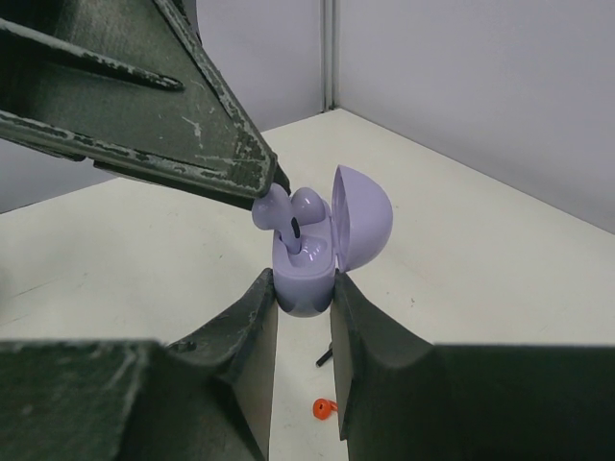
What is the depth value of the surface at (356, 139)? Answer: Approx. 71.5 centimetres.
Is the surface at (351, 213) nearer than 20 centimetres to the camera or not? Answer: Yes.
does the surface at (548, 115) exceed 78 centimetres in distance from the camera Answer: No.
distance camera the surface at (402, 240) Answer: Approx. 48.3 centimetres.
Calculate the distance from the surface at (402, 240) to the surface at (356, 139). Answer: Approx. 30.0 centimetres.
Looking at this photo, is the surface at (278, 437) farther from the camera than the surface at (321, 244)? Answer: Yes.
